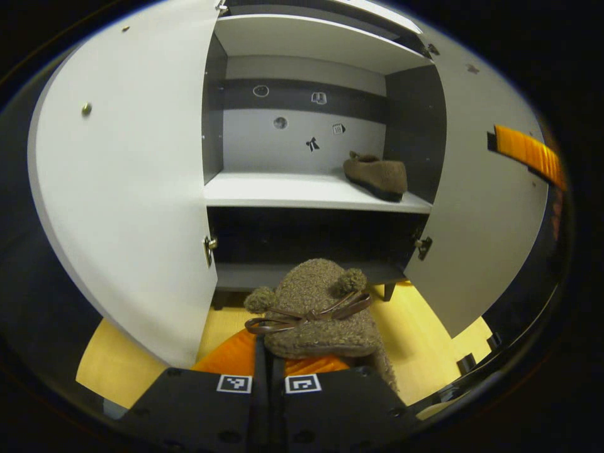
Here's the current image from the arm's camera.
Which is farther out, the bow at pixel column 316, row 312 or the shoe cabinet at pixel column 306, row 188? The shoe cabinet
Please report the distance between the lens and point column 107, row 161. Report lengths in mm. 78 mm
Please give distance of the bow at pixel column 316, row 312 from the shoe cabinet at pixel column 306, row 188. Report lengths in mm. 316 mm
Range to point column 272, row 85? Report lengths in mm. 426 mm
